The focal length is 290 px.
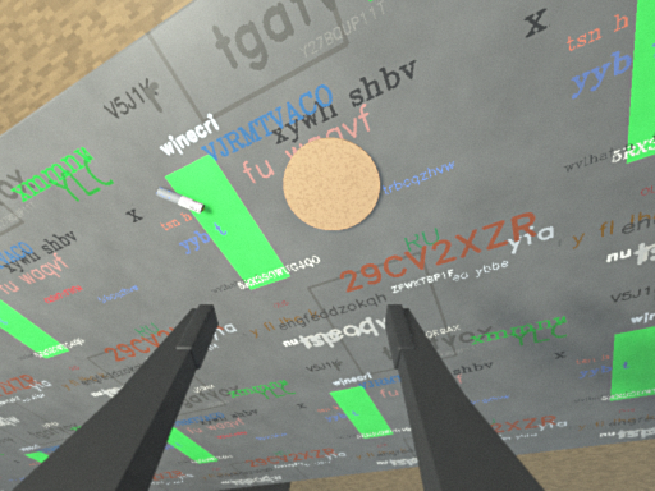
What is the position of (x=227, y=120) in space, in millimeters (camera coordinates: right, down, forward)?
(-89, -110, 259)

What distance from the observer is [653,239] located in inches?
11.65

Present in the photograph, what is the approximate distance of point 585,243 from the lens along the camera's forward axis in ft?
0.994

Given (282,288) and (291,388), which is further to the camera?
(291,388)

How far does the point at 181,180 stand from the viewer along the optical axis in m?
0.292

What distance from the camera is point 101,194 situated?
306 millimetres

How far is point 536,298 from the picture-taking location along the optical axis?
1.135ft

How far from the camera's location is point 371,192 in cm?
28.3

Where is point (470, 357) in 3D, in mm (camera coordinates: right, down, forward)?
(199, 156, 409)

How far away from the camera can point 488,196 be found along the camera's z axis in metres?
0.282

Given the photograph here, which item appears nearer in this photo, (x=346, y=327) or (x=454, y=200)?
(x=454, y=200)

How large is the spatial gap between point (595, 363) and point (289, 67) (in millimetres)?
527

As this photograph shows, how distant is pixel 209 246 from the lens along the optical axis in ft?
1.094

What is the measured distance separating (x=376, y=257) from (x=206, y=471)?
2.308ft

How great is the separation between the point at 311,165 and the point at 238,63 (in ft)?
0.323

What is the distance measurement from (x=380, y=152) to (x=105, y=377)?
1.865 ft

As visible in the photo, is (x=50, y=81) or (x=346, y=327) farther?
(x=50, y=81)
